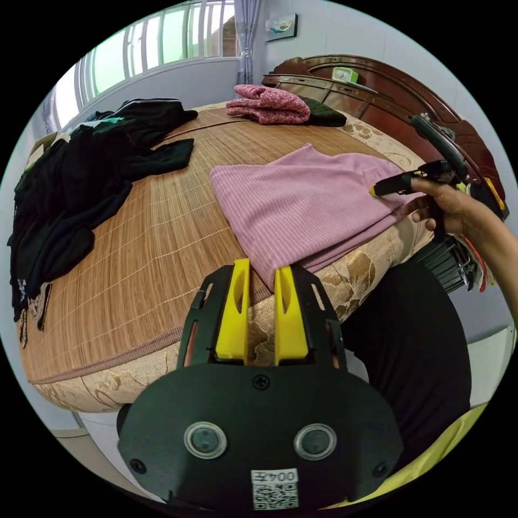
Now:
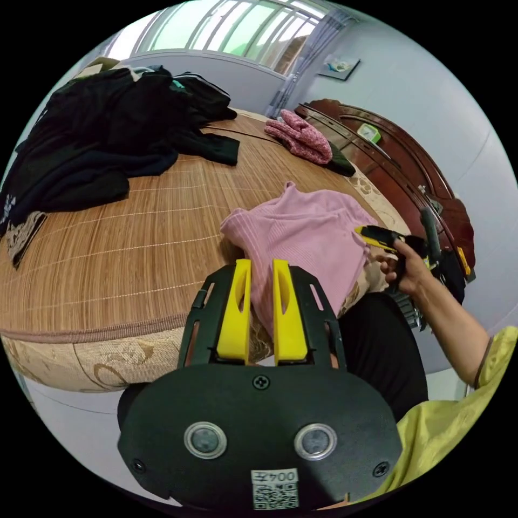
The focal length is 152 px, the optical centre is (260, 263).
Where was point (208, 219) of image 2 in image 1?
[149, 243]
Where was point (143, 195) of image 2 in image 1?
[103, 241]
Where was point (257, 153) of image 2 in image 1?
[216, 141]
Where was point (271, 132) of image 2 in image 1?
[234, 113]
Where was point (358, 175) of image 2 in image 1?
[351, 121]
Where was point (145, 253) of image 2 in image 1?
[106, 296]
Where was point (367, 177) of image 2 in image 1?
[361, 120]
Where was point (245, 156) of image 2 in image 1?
[200, 150]
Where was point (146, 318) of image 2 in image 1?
[111, 353]
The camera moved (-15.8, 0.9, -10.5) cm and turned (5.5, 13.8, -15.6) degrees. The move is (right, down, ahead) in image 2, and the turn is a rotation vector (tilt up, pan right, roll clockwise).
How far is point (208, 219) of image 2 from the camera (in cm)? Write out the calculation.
Same point in image 1: (149, 243)
Lens distortion: too large to triangulate
Depth ≈ 31.6 cm
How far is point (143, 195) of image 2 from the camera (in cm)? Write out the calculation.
Same point in image 1: (103, 241)
Lens distortion: too large to triangulate
Depth ≈ 28.3 cm
